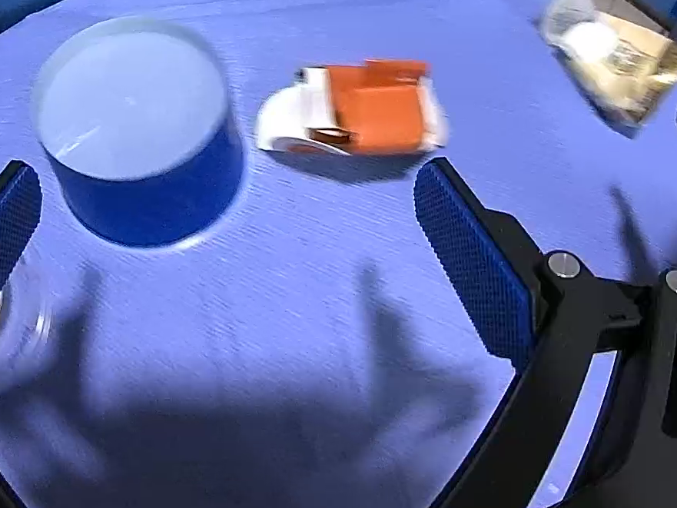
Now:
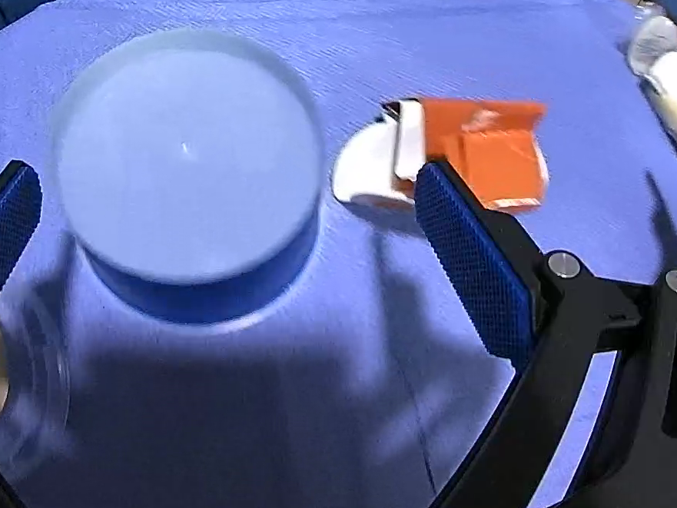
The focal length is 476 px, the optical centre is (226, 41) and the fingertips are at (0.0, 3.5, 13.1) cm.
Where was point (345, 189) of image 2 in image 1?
[265, 140]
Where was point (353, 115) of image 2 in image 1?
[274, 86]
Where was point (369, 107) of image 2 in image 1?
[287, 78]
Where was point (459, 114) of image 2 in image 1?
[356, 75]
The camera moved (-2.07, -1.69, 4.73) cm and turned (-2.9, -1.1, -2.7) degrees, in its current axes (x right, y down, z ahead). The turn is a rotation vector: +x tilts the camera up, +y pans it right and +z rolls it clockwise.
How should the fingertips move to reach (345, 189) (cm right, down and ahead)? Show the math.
Match in image 1: (265, 140)
Lens distortion: too large to triangulate
Depth by eye ≈ 14.7 cm
Right of the camera ≈ 3.9 cm
Down from the camera ≈ 4.8 cm
From the fingertips = (right, down, depth) - fingertips = (3.9, 4.8, 14.7) - (0.0, 3.5, 13.1) = (3.9, 1.3, 1.6) cm
Between the fingers? maybe
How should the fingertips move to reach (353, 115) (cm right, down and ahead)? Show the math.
Match in image 1: (274, 86)
Lens distortion: small
Without the rotation = (274, 86) rotated by (2.9, 1.1, 2.7) degrees = (281, 64)
Shift in x = 281 - 353 = -72 px
Pixels from centre = 281 - 226 = 55 px
Depth = (focal length * move right - pixels from centre * move ahead) / shift = (476 * (-2.07) - 55 * 4.73) / (-72) = (-985.32 - 260.15) / (-72) = -1245.47 / (-72) = 17.3 cm
Right of the camera ≈ 4.8 cm
Down from the camera ≈ 2.8 cm
From the fingertips = (right, down, depth) - fingertips = (4.8, 2.8, 17.3) - (0.0, 3.5, 13.1) = (4.8, -0.7, 4.2) cm
Between the fingers? no
